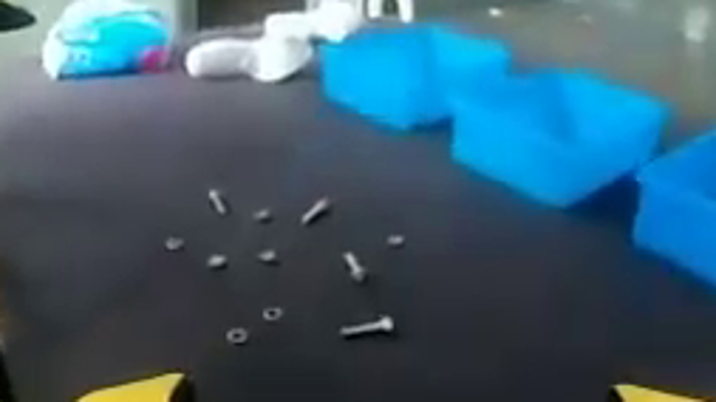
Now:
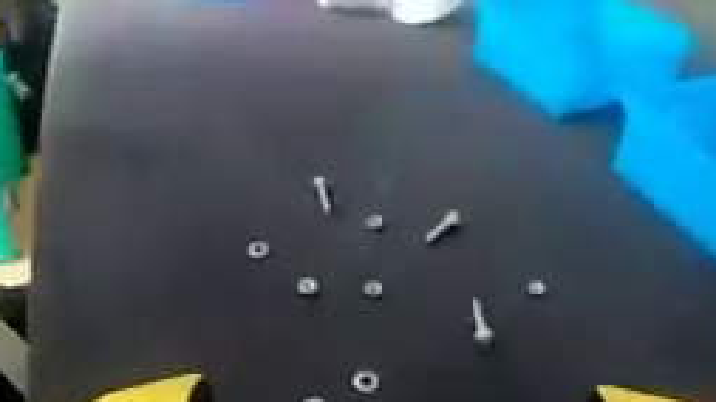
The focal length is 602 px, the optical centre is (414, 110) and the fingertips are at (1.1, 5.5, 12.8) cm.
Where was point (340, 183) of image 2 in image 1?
[231, 194]
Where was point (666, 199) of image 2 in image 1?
[499, 170]
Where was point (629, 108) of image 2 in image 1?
[458, 110]
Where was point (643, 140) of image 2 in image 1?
[474, 131]
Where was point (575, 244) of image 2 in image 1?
[427, 211]
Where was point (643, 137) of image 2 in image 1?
[474, 129]
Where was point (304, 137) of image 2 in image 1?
[196, 168]
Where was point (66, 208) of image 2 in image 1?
[14, 247]
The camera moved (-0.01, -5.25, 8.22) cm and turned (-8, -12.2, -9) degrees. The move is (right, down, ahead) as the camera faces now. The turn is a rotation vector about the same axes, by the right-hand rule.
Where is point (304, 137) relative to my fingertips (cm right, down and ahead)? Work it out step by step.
Same point in image 1: (196, 168)
Lens distortion: small
With the camera's turn undone = (196, 168) rotated by (8, 12.2, 9) degrees = (333, 60)
Disparity in y = 60 − 137 = -77 px
Pixels from centre = 60 − 110 = -50 px
Depth = (focal length × move down − pixels from centre × move ahead) ÷ disparity = (602 × (-5.25) − (-50) × 8.22) ÷ (-77) = (-3160.5 − (-411)) ÷ (-77) = -2749.5 ÷ (-77) = 35.7 cm
Right of the camera ≈ -6.7 cm
Down from the camera ≈ 1.6 cm
From the fingertips = (right, down, depth) − fingertips = (-6.7, 1.6, 35.7) − (1.1, 5.5, 12.8) = (-7.8, -3.9, 22.9) cm
Between the fingers? no
